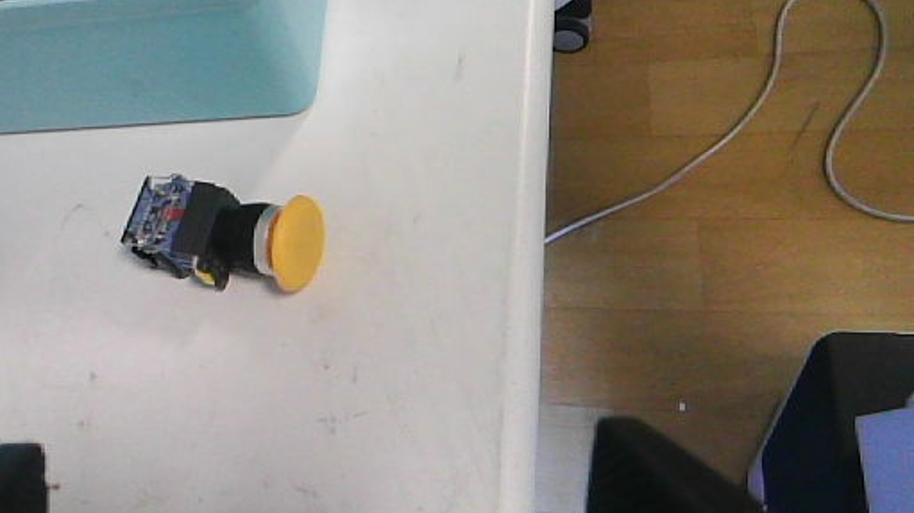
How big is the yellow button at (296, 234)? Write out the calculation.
True size ≈ 3.5 cm
Edges: (296, 197), (296, 290)
Apparent size = 290 − 197 = 93 px
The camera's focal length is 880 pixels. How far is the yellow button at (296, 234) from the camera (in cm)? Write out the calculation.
Depth = focal length × true size ÷ apparent size = 880 × 3.5 ÷ 93 = 33.1 cm
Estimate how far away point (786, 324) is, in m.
1.09
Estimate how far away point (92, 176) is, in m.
0.39
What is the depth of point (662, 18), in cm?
130.5
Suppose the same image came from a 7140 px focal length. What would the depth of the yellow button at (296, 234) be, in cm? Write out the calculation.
Depth = focal length × true size ÷ apparent size = 7140 × 3.5 ÷ 93 = 268.7 cm
